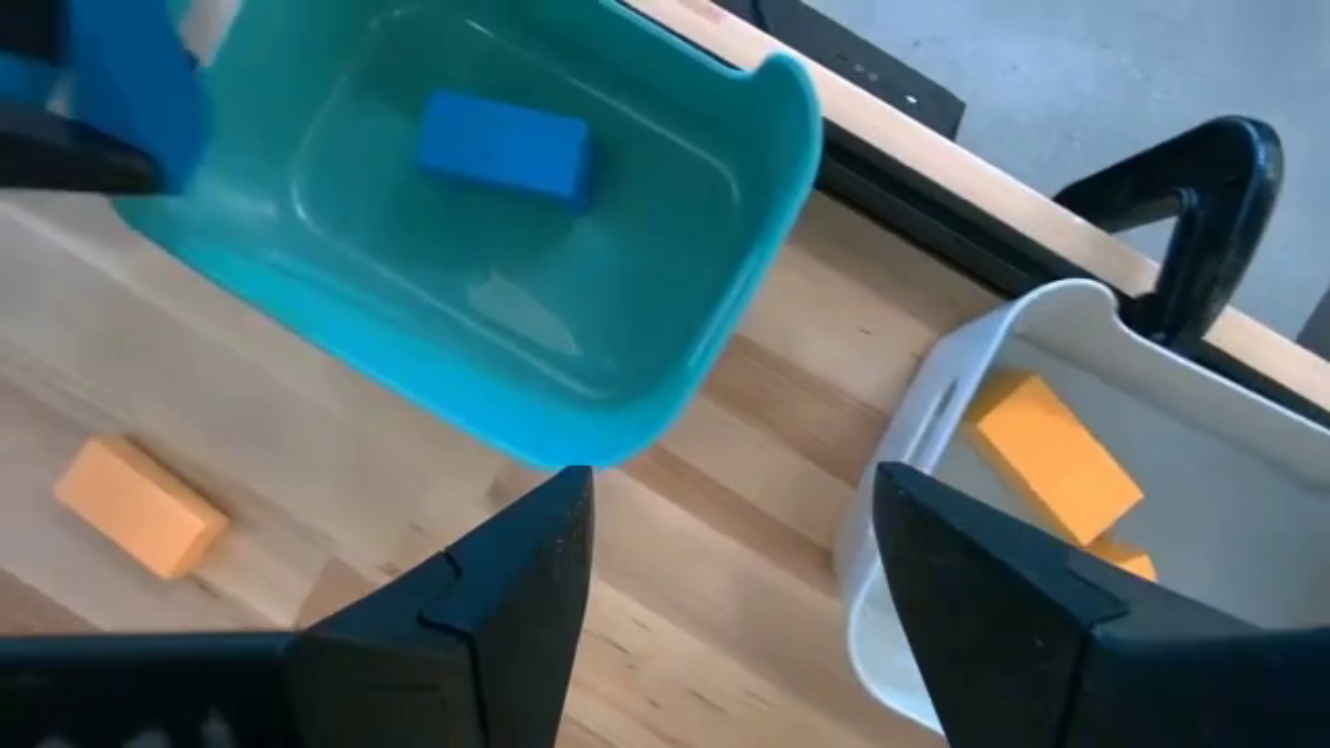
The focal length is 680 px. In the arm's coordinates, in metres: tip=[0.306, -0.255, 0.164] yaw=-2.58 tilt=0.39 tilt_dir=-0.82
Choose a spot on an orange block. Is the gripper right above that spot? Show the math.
Orange block: pixel (117, 489)
Going straight down, the gripper lands at: (737, 430)
Error right in the image ≈ -0.254 m
Error up in the image ≈ -0.024 m
Image right, in the arm's axes = (cos(yaw), sin(yaw)) = (cos(-2.58), sin(-2.58)) = (-0.846, -0.533)
Image up, in the arm's axes = (-sin(yaw), cos(yaw)) = (0.533, -0.846)
Move = error right × image right + error up × image up = -0.254 × (-0.846, -0.533) + (-0.024) × (0.533, -0.846) = (0.202, 0.156) m
New position = tip + move = (0.306, -0.255) + (0.202, 0.156) = (0.508, -0.099) m
Length of the move = √(0.202² + 0.156²) = 0.255 m
Lined up (within 0.02 m)? 0.255 ≥ 0.02, so no
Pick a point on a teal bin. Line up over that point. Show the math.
Teal bin: pixel (543, 321)
Going straight down, the gripper lands at: (737, 430)
Error right in the image ≈ -0.080 m
Error up in the image ≈ 0.046 m
Image right, in the arm's axes = (cos(yaw), sin(yaw)) = (cos(-2.58), sin(-2.58)) = (-0.846, -0.533)
Image up, in the arm's axes = (-sin(yaw), cos(yaw)) = (0.533, -0.846)
Move = error right × image right + error up × image up = -0.080 × (-0.846, -0.533) + 0.046 × (0.533, -0.846) = (0.092, 0.004) m
New position = tip + move = (0.306, -0.255) + (0.092, 0.004) = (0.398, -0.251) m
Length of the move = √(0.092² + 0.004²) = 0.092 m
Lined up to begin with (within 0.02 m)? 0.092 ≥ 0.02, so no
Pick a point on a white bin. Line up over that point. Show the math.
White bin: pixel (1227, 458)
Going straight down, the gripper lands at: (737, 430)
Error right in the image ≈ 0.198 m
Error up in the image ≈ -0.011 m
Image right, in the arm's axes = (cos(yaw), sin(yaw)) = (cos(-2.58), sin(-2.58)) = (-0.846, -0.533)
Image up, in the arm's axes = (-sin(yaw), cos(yaw)) = (0.533, -0.846)
Move = error right × image right + error up × image up = 0.198 × (-0.846, -0.533) + (-0.011) × (0.533, -0.846) = (-0.173, -0.096) m
New position = tip + move = (0.306, -0.255) + (-0.173, -0.096) = (0.133, -0.351) m
Length of the move = √((-0.173)² + (-0.096)²) = 0.198 m
Lined up to begin with (within 0.02 m)? 0.198 ≥ 0.02, so no
